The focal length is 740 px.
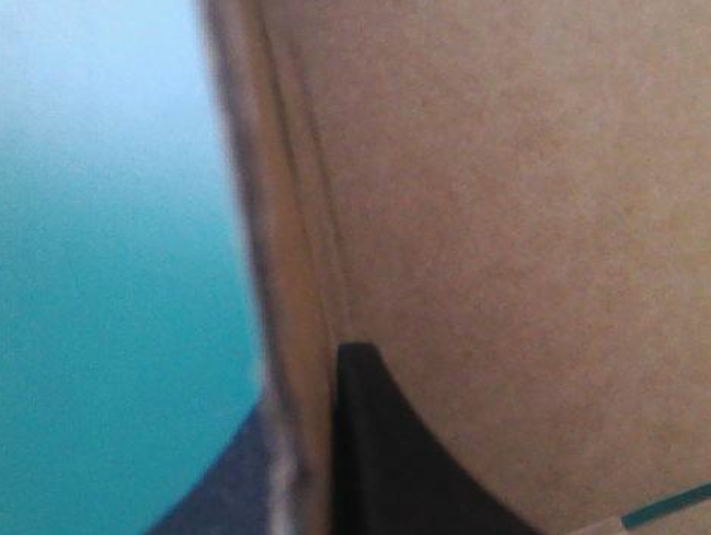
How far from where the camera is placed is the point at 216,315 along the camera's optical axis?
1.065 feet

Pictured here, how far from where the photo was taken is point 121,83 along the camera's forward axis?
339mm

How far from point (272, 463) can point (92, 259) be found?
293mm

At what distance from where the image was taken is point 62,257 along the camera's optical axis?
359 millimetres

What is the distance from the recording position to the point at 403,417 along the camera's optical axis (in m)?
0.094

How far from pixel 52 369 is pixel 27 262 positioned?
2.14 inches

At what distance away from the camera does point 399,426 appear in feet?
0.300

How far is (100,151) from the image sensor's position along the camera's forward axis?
346mm

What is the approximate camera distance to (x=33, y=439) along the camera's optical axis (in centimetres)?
37.3

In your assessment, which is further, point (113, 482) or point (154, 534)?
point (113, 482)

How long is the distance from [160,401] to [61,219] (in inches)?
4.00

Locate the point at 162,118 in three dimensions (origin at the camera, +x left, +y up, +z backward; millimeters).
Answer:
(88, 67, -331)

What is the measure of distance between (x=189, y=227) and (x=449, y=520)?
27.1 cm

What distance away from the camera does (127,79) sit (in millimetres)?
338

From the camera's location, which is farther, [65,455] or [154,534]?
[65,455]

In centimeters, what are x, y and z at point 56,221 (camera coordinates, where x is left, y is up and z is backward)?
(14.6, 2.2, -36.0)

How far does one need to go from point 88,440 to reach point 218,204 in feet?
0.436

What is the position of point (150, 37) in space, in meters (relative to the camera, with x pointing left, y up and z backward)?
(0.094, 0.105, -0.331)

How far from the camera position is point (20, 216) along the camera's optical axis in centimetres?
36.9

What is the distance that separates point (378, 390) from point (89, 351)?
0.941ft
